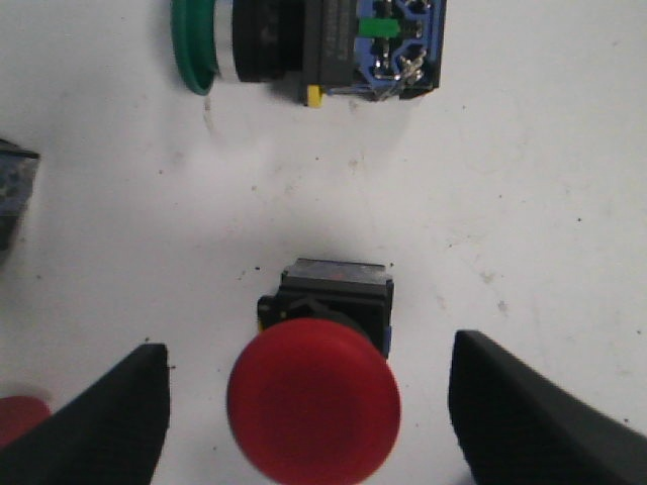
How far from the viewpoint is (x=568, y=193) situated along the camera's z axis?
0.546ft

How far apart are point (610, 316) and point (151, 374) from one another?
15.1 cm

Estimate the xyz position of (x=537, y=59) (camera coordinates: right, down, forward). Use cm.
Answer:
(6.9, -5.2, 16.2)

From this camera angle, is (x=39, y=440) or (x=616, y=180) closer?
(x=39, y=440)

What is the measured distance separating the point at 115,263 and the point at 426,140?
0.12m

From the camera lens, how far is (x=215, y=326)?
0.19 meters

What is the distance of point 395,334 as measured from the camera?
180mm

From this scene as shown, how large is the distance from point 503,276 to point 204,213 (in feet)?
0.36

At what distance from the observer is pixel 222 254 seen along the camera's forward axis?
0.600 feet

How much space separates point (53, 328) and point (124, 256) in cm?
4.2

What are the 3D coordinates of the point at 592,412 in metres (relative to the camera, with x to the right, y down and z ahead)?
(0.040, 0.028, 0.074)

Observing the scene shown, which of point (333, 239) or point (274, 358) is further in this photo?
point (333, 239)

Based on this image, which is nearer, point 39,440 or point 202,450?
point 39,440

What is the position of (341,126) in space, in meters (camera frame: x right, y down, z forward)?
(0.006, -0.032, 0.171)

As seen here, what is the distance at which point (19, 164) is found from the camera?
0.573 ft

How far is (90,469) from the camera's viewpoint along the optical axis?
0.07 metres

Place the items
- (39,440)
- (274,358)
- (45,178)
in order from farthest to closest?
(45,178), (274,358), (39,440)

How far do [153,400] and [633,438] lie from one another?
0.08 m

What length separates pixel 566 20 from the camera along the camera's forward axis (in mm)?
159

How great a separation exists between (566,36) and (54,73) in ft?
0.58

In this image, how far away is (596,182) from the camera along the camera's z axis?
6.50 inches

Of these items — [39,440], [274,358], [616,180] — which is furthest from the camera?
[616,180]

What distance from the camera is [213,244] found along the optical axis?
183 mm
